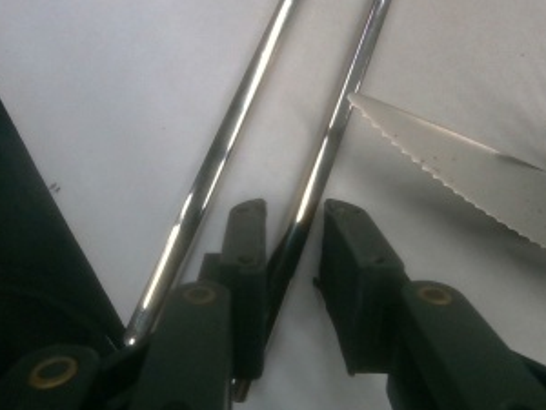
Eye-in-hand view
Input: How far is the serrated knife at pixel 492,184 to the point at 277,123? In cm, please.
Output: 5.7 cm
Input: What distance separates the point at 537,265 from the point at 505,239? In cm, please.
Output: 1.1 cm
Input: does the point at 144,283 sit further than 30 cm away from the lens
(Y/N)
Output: N
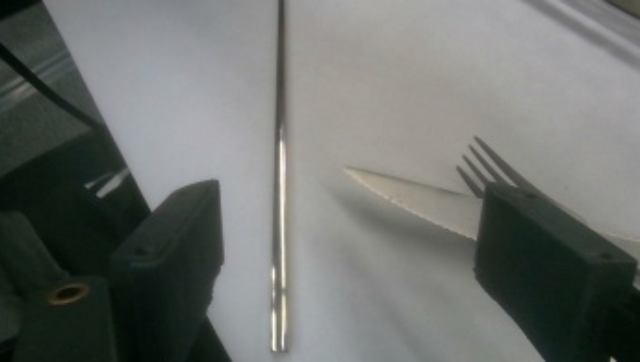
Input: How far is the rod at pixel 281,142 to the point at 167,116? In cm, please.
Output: 6.7 cm
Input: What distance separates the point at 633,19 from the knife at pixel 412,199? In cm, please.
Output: 15.7 cm
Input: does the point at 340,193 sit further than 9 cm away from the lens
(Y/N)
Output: Y
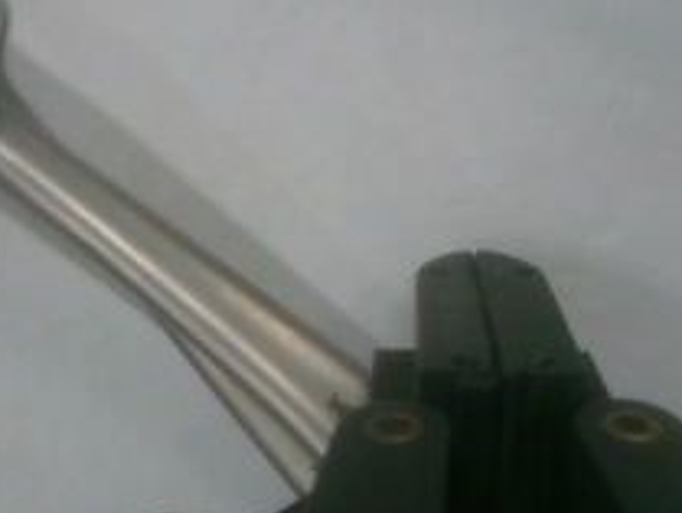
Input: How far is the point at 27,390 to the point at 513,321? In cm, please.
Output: 8.6 cm
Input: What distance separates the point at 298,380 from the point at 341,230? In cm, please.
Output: 3.2 cm
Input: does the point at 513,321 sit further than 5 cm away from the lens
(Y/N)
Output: Y
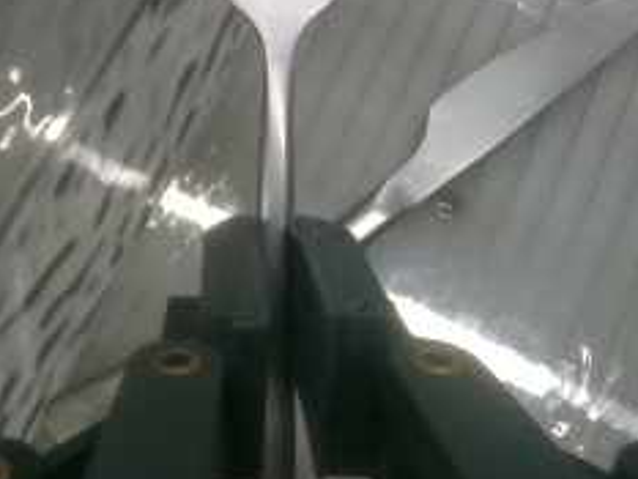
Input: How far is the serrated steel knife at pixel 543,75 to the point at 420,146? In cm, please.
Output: 4.5 cm
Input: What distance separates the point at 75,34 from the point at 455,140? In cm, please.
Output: 11.1 cm
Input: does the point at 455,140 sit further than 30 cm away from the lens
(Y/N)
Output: N
